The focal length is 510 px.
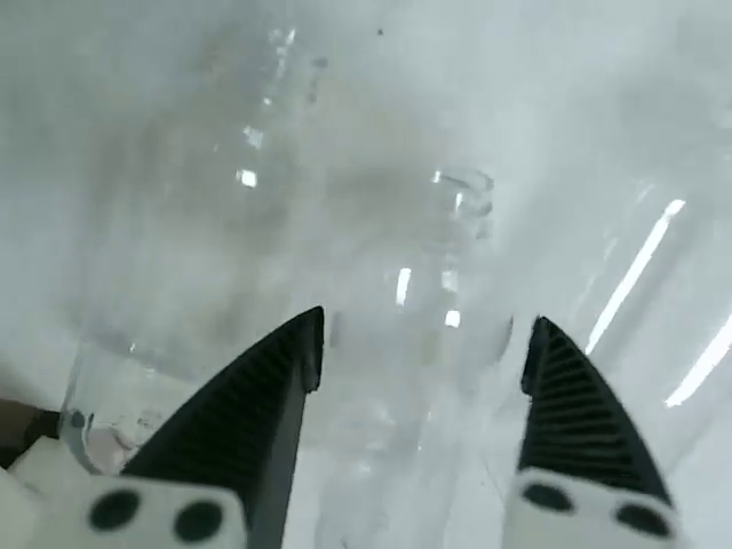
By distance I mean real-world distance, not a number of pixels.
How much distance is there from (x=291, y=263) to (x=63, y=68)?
7.1cm

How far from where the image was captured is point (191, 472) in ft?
0.28

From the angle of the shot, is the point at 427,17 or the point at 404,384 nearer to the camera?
the point at 427,17

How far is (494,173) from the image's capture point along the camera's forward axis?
132 millimetres

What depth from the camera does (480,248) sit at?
0.14 meters

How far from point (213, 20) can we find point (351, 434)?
4.85 inches

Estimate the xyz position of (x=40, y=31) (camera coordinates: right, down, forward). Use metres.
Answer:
(-0.078, -0.057, 0.119)

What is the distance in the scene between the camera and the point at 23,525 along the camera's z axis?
14.1 centimetres

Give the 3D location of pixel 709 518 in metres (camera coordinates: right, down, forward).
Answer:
(0.117, 0.086, 0.181)

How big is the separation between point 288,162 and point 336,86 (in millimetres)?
22

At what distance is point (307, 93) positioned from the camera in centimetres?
12.5

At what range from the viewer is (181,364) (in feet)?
0.51

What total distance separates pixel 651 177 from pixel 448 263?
56mm

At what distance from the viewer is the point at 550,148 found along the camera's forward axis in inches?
5.10

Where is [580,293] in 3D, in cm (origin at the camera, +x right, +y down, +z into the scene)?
(5.7, 0.5, 14.5)

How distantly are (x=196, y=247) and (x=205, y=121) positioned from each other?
1.33 inches

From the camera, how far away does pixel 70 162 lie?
0.432ft

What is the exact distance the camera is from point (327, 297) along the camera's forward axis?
14.7 cm

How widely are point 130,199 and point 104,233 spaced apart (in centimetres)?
1.3
